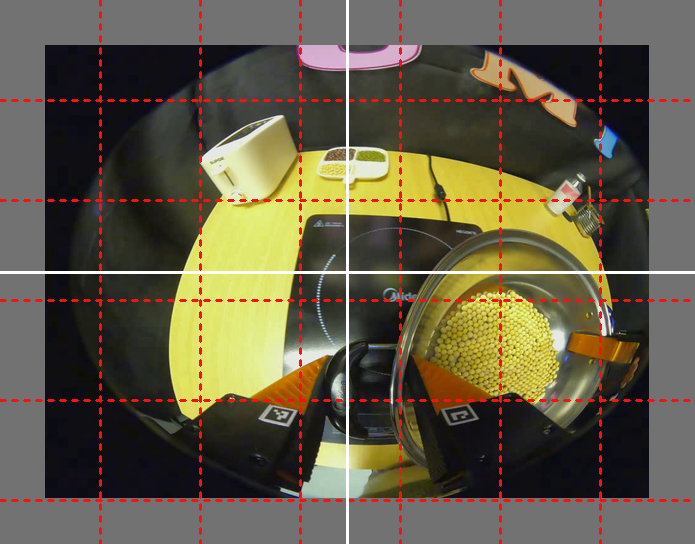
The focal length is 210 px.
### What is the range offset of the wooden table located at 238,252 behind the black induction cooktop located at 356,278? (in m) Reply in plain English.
Around 0.081 meters, I think.

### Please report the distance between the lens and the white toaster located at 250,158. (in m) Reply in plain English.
Around 0.248 meters.

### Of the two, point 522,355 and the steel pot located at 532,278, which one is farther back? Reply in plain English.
Farther: the steel pot located at 532,278

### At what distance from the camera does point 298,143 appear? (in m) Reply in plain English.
Somewhere near 0.397 meters.

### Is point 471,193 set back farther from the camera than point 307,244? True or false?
true

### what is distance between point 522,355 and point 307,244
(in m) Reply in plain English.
My estimate is 0.284 meters.

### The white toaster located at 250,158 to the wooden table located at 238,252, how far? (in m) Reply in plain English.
Straight line: 0.179 meters.

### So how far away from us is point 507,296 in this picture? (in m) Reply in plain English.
Roughly 0.153 meters.

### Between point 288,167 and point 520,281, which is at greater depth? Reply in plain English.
Point 288,167 is the farther one.

